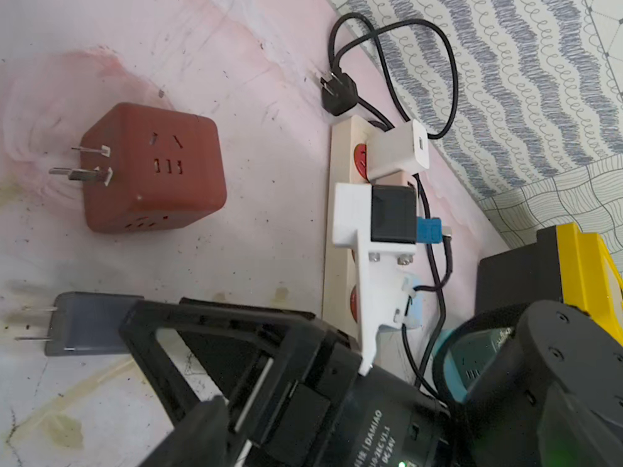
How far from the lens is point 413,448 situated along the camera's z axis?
0.191 m

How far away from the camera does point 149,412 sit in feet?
0.896

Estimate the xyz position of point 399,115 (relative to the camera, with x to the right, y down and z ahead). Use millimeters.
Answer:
(127, -157, 574)

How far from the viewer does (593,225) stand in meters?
0.715

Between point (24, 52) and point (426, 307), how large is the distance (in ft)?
1.386

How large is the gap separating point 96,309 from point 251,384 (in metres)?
0.097

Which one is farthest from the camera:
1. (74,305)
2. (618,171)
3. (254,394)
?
(618,171)

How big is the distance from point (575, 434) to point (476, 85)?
58.1 centimetres

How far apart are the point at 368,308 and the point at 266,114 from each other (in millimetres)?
234

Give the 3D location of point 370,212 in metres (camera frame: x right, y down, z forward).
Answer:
(0.032, -0.011, 0.220)

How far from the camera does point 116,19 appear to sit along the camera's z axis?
31.1cm

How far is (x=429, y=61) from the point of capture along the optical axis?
568 mm

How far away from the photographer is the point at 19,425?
23.4 cm

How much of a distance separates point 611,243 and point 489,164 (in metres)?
0.310

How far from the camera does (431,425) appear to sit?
19.8 cm

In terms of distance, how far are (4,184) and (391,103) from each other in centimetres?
44.1

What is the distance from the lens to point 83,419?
9.89 inches

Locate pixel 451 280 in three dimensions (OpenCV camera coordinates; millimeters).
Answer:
(195, 59, 566)

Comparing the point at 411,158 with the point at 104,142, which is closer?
the point at 104,142

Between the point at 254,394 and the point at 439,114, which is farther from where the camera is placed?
the point at 439,114

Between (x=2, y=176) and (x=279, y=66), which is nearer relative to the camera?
(x=2, y=176)

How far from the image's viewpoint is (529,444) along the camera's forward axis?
15.7cm

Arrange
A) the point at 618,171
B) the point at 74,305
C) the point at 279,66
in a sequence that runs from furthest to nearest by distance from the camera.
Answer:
the point at 618,171
the point at 279,66
the point at 74,305
